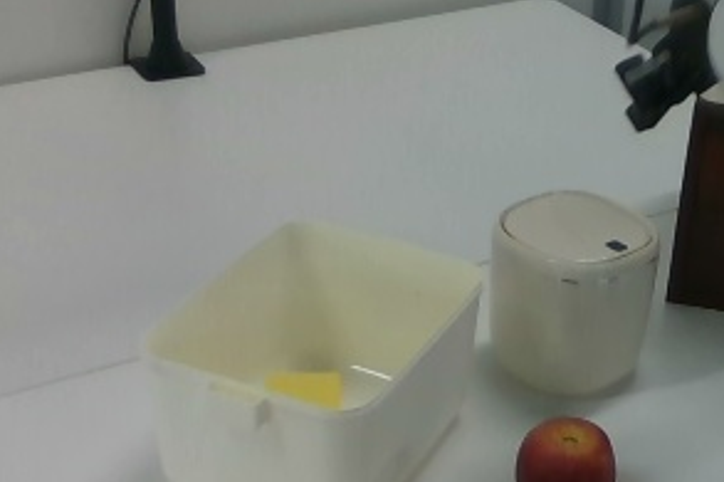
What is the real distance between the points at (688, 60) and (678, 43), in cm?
2.4
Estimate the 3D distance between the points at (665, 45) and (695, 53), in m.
0.03
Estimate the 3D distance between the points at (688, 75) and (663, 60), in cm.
2.5
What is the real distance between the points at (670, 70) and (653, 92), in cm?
5.4
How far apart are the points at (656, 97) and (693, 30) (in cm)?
9.8
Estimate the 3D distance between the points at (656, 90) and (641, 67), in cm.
5.9
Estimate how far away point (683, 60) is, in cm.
107.0
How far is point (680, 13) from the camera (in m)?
1.04
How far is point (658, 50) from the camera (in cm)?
107.4
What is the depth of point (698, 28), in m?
1.03
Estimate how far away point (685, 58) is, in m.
1.07
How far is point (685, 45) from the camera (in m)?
1.05
